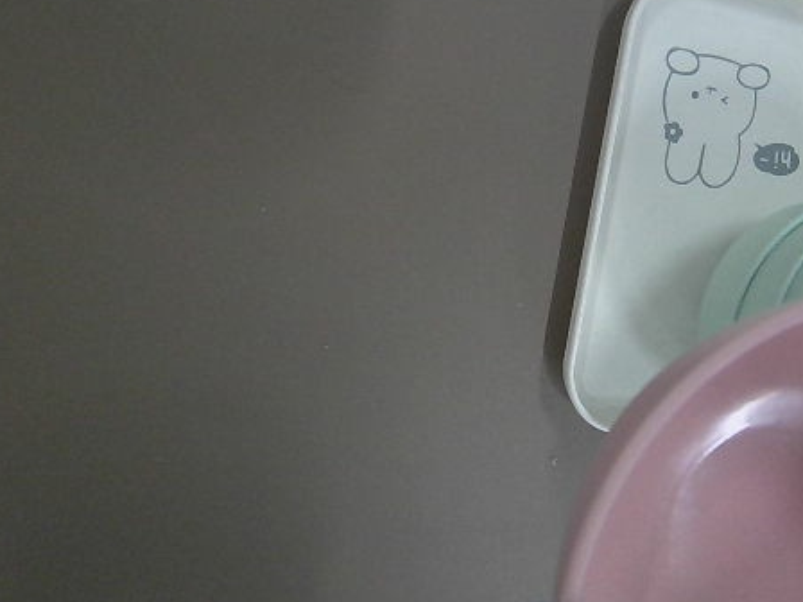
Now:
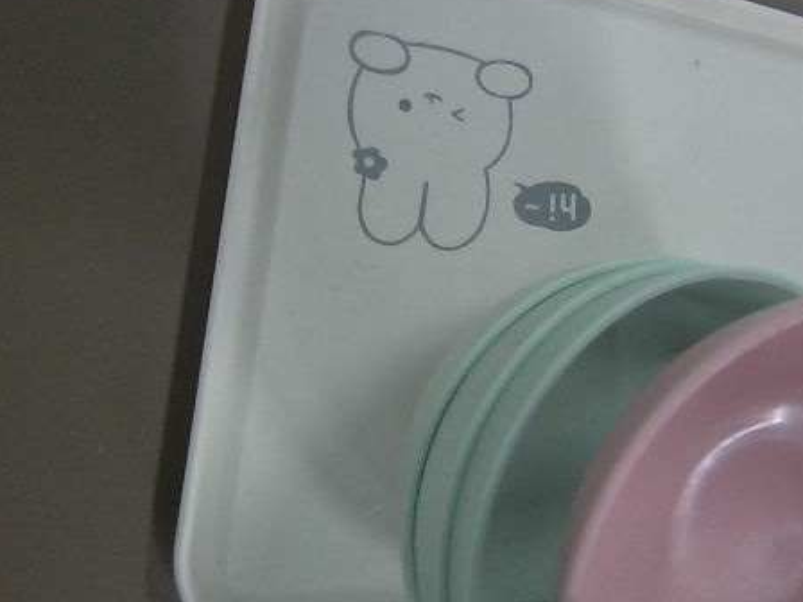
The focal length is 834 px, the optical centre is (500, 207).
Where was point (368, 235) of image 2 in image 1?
[669, 178]
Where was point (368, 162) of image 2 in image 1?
[672, 131]
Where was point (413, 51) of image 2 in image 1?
[701, 59]
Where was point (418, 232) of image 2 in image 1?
[697, 176]
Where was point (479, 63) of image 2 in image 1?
[739, 66]
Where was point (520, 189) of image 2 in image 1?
[758, 148]
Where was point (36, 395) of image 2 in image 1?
[491, 271]
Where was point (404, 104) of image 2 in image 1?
[694, 94]
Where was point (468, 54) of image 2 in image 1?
[733, 60]
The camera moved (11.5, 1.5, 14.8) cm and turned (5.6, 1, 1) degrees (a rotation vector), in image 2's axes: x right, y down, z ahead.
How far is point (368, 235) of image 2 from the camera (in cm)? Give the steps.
Same point in image 1: (669, 178)
Lens distortion: small
Without the rotation = (669, 178) rotated by (-5.6, -1, -1) degrees = (654, 257)
Disparity in x = 654 − 368 = 286 px
Pixels from centre = 654 − 500 = 154 px
Depth = (focal length × move right − pixels from centre × move ahead) / disparity = (834 × 11.5 − 154 × 14.8) / 286 = (9591 − 2279.2) / 286 = 7311.8 / 286 = 25.6 cm
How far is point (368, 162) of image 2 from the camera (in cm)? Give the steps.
Same point in image 1: (672, 131)
Lens distortion: small
Without the rotation = (672, 131) rotated by (-5.6, -1, -1) degrees = (656, 210)
Disparity in x = 656 − 368 = 288 px
Pixels from centre = 656 − 500 = 156 px
Depth = (focal length × move right − pixels from centre × move ahead) / disparity = (834 × 11.5 − 156 × 14.8) / 288 = (9591 − 2308.8) / 288 = 7282.2 / 288 = 25.3 cm
